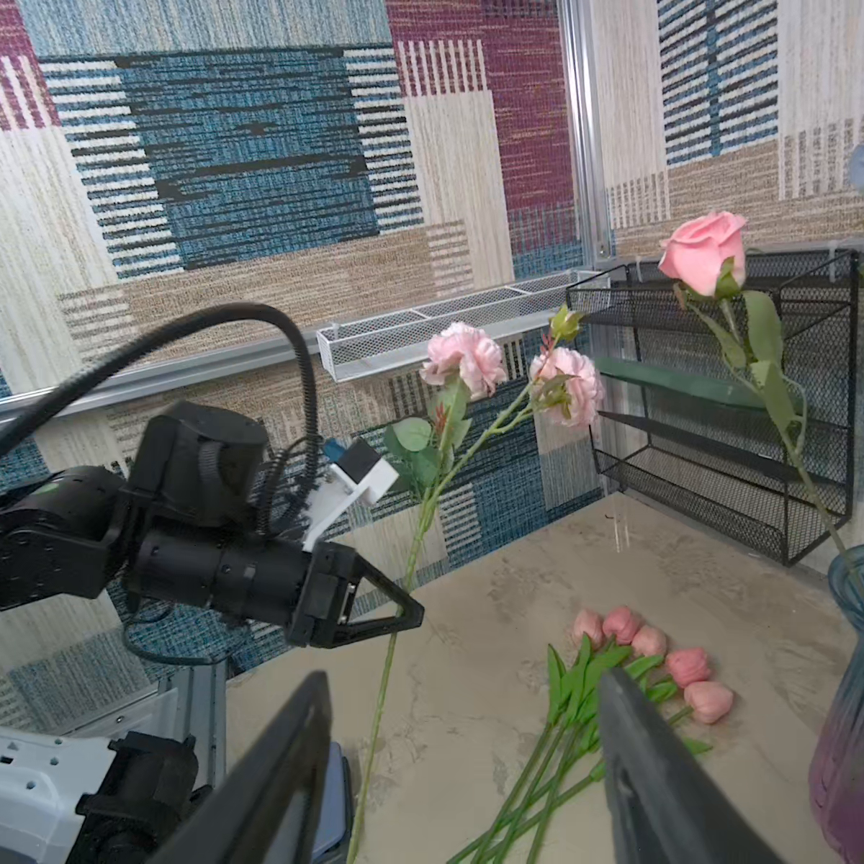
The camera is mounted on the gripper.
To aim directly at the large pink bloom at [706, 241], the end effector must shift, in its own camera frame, up.
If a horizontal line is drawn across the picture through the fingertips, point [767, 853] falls below it.
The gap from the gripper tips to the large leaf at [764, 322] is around 34.3 centimetres.
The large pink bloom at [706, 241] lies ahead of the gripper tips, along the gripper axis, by 30.3 centimetres.
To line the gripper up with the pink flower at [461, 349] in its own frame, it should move 0.7 centimetres left and 4.0 centimetres down.
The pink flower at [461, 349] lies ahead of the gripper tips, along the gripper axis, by 33.1 centimetres.
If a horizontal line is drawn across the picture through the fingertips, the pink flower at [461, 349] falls above it.
